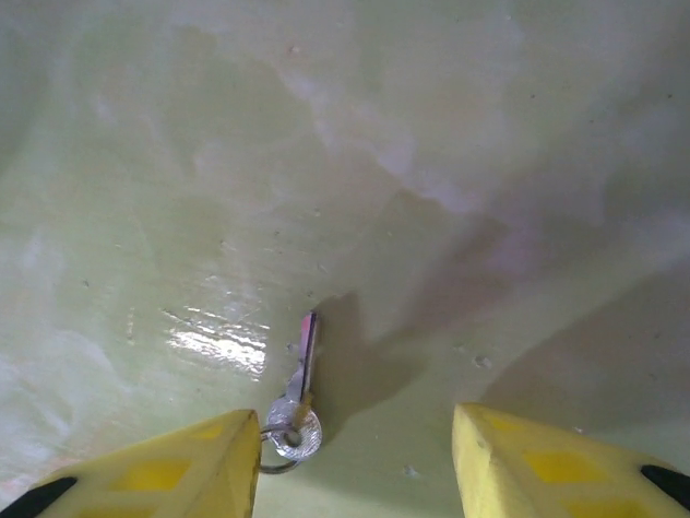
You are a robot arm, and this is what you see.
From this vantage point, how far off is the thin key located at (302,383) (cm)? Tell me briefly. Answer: Around 10.0cm.
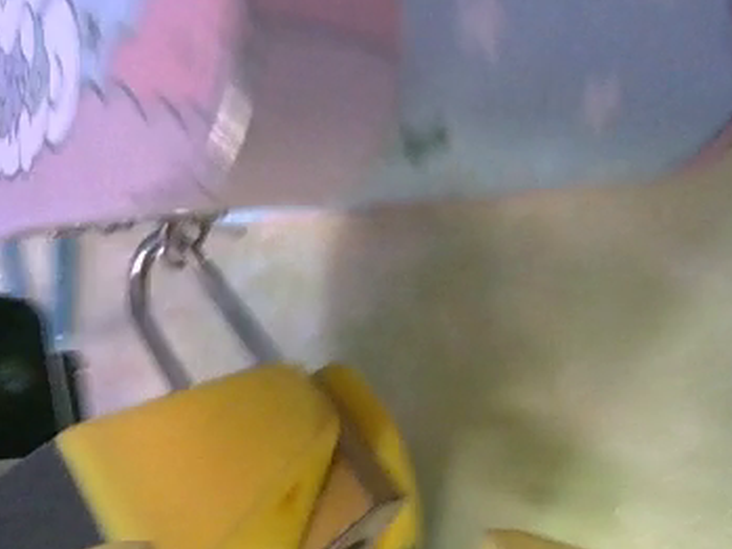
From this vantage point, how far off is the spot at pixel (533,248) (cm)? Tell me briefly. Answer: Around 13.3cm.
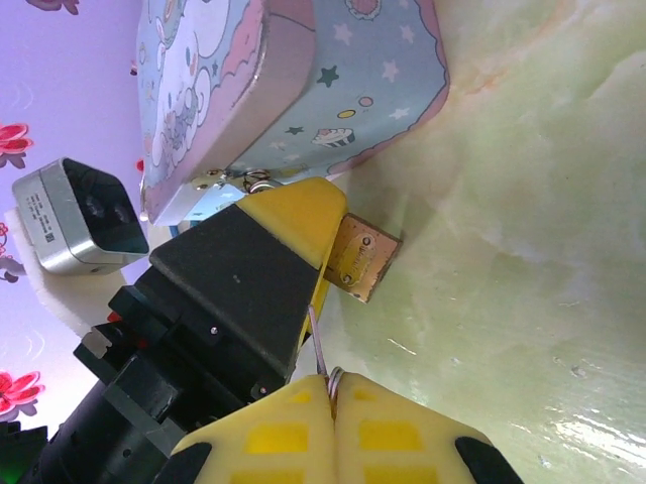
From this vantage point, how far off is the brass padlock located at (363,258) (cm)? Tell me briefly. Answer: Around 16.4cm.
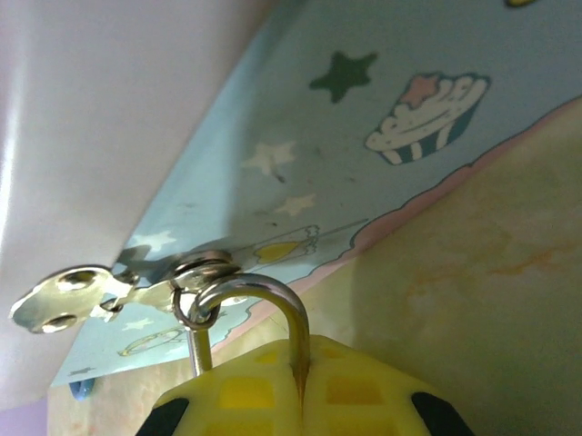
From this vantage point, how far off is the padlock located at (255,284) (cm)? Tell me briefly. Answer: Around 7.8cm.
